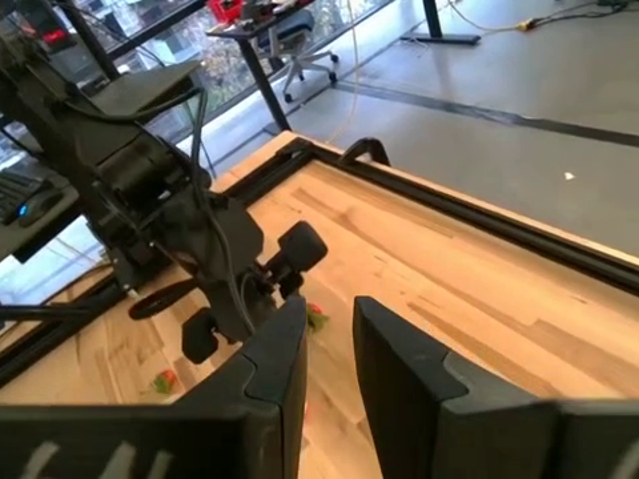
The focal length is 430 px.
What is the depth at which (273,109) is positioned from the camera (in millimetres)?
2898

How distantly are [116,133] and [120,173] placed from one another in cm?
4.8

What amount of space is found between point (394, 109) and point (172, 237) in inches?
101.69

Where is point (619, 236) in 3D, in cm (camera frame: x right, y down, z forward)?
(98.8, -1.1, 148.5)

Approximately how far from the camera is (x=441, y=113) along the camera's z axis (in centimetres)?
249.9

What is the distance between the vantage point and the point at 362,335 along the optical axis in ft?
0.31

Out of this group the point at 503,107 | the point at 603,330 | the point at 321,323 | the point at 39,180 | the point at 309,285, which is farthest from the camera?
the point at 503,107

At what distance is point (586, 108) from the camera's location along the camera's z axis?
204.3 centimetres

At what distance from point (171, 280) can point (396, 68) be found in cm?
287.7

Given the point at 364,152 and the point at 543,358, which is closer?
the point at 543,358

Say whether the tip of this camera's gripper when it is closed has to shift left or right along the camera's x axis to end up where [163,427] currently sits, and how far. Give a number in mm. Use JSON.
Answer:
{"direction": "left", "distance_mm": 17}

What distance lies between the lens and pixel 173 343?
610 millimetres

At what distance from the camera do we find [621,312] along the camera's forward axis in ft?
1.37

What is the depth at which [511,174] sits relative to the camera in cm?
190.6

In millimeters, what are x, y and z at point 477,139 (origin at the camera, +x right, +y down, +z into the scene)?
(774, -497, 2192)

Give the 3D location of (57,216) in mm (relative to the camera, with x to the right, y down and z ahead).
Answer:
(-640, -57, 1016)

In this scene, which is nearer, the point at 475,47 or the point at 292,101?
the point at 475,47

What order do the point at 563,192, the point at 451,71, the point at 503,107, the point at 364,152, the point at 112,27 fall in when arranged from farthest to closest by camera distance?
the point at 112,27, the point at 451,71, the point at 503,107, the point at 563,192, the point at 364,152

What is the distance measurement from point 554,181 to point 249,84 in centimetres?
263.4

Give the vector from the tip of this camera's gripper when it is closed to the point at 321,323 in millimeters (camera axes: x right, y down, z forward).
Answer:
(-2, 85, 428)

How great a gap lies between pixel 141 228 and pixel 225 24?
2.55m

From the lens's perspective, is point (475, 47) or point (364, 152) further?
point (475, 47)

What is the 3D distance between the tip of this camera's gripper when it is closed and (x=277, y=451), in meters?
0.05

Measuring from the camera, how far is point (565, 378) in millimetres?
391

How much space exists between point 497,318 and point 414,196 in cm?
23.9

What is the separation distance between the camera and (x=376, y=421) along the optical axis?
8.7 cm

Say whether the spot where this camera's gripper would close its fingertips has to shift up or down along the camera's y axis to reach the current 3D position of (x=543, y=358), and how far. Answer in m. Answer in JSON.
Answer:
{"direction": "down", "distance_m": 0.091}
